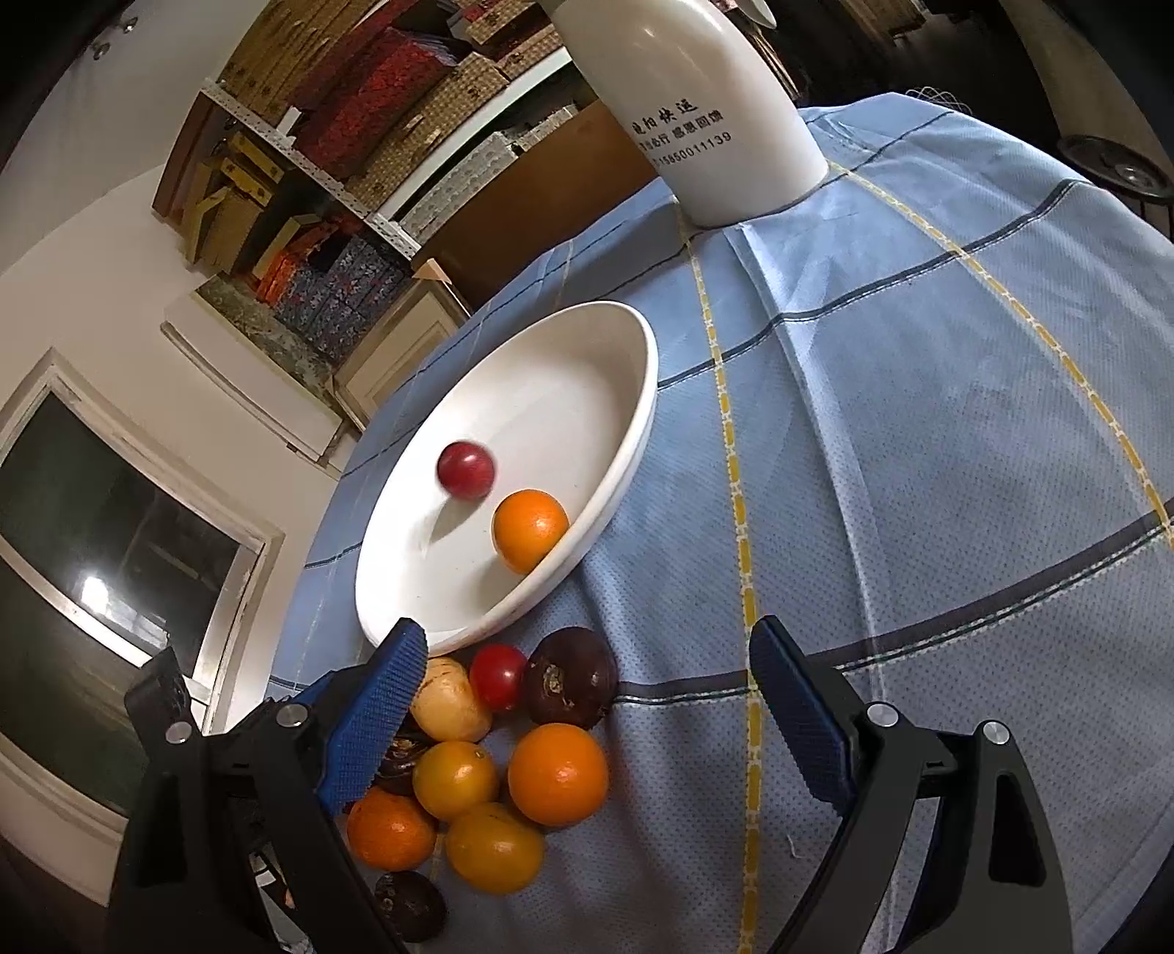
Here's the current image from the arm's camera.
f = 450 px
<question>Now determine: the small orange near 389,829 or the orange fruit near 556,773, which is farther from the camera?</question>
<answer>The small orange.</answer>
<question>Judging by the image, how wide do you think the small red fruit near 467,472 is?</question>
<answer>Around 1.5 inches.</answer>
